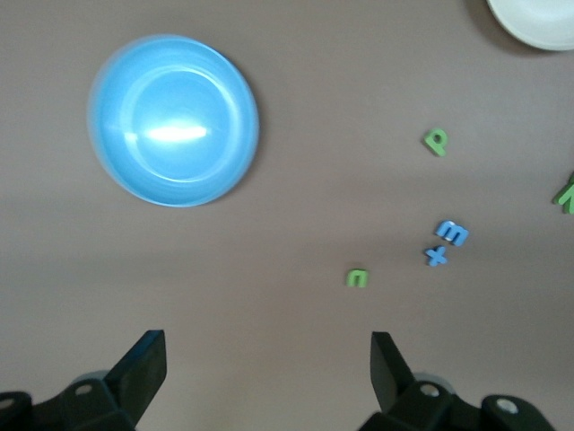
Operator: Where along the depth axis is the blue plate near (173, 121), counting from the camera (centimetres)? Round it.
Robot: ~44 centimetres
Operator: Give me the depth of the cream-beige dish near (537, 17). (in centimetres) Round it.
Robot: ~41 centimetres
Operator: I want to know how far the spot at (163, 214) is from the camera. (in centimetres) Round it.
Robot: ~46 centimetres
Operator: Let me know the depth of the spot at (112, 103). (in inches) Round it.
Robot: ~17 inches
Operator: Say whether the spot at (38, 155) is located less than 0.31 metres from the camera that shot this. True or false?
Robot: false
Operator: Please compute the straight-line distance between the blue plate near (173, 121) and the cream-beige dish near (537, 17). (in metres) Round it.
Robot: ~0.46 metres
